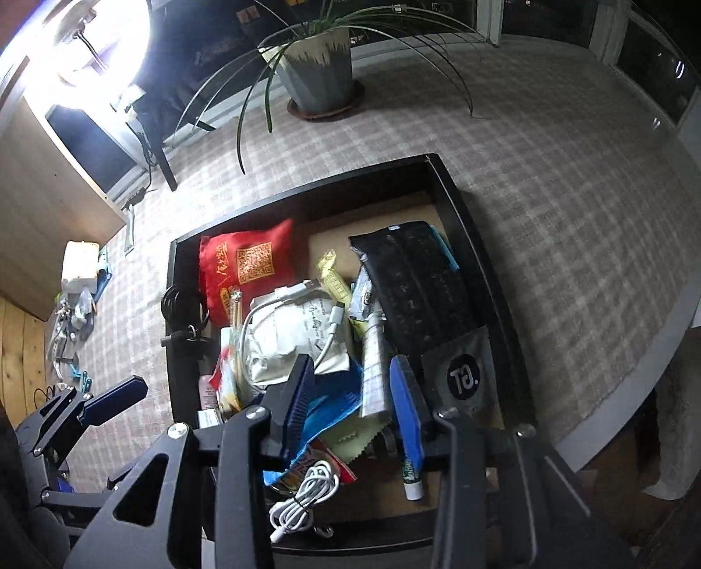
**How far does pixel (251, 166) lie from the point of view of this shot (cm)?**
38.0 centimetres

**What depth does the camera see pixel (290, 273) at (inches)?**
10.3 inches

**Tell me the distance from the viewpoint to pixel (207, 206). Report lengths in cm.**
37.1 centimetres

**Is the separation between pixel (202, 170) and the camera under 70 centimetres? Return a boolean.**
true

